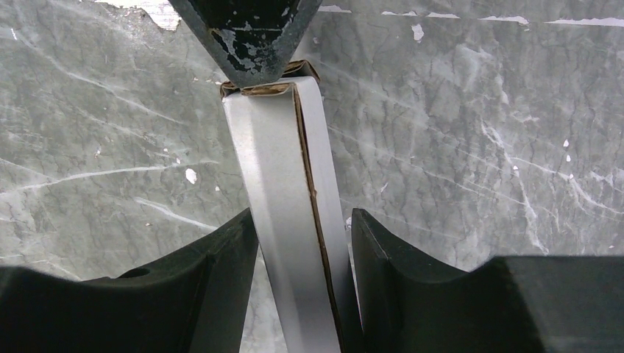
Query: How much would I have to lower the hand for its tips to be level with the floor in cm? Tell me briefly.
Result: The tool tip's height over the floor is 3.6 cm.
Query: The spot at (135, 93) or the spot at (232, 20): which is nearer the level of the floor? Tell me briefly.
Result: Of the spot at (135, 93) and the spot at (232, 20), the spot at (135, 93) is lower.
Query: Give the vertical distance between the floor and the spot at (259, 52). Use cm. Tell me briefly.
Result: Relative to the floor, the height of the spot at (259, 52) is 9.7 cm.
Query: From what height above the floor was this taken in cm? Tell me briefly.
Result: The camera is 17.2 cm above the floor.
